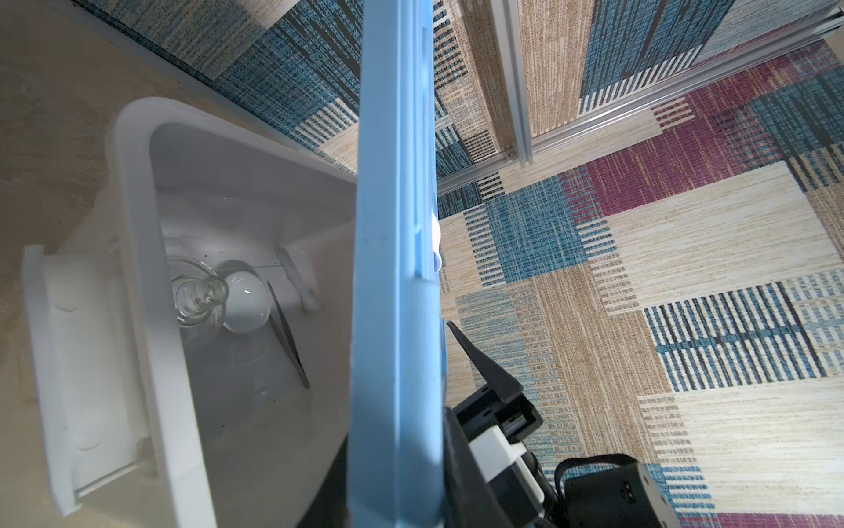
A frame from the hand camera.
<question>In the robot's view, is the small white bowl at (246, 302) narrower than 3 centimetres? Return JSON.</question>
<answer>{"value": false}</answer>
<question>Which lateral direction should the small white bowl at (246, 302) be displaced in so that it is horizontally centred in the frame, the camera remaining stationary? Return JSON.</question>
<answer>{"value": "right"}</answer>
